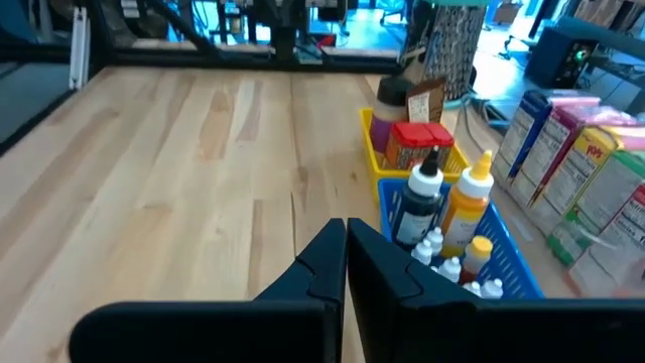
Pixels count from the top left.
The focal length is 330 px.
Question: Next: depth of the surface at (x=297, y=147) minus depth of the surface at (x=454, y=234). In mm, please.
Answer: ~168 mm.

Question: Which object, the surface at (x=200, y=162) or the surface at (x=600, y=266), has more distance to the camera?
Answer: The surface at (x=200, y=162).

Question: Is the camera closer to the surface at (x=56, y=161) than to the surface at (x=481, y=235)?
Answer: No.

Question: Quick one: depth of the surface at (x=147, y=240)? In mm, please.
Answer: ~324 mm.

